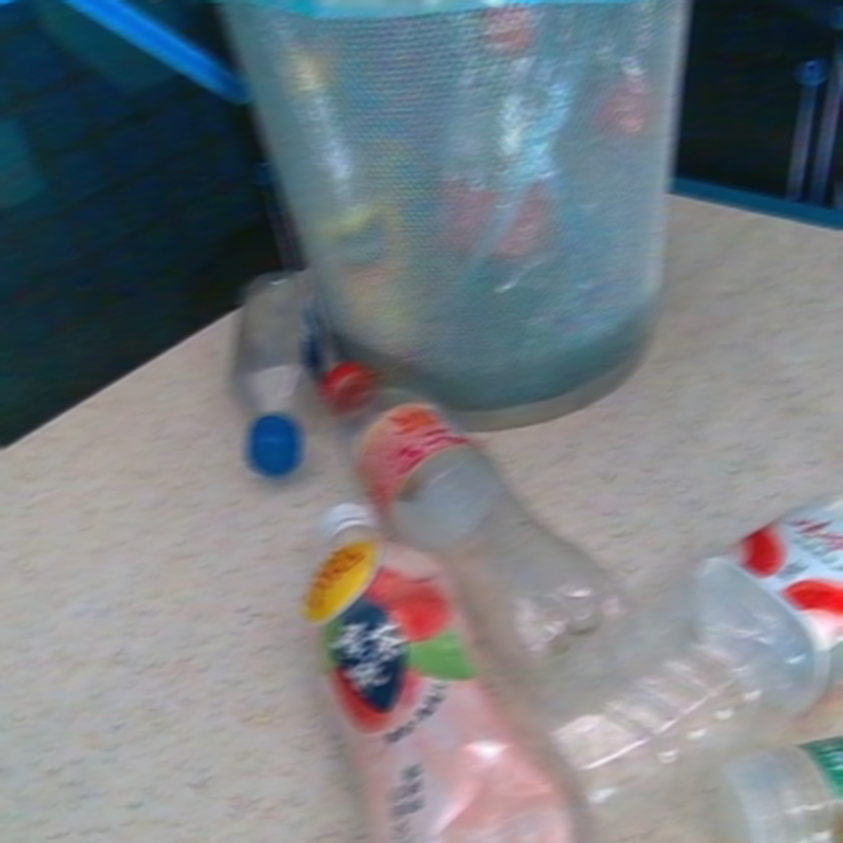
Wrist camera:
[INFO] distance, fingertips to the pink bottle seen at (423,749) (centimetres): 22.1
